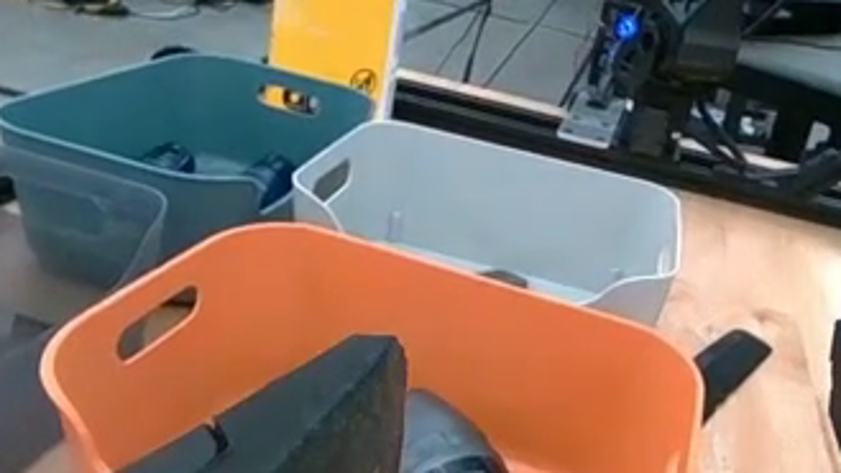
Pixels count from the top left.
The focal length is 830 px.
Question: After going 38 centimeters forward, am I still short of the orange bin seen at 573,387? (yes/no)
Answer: No

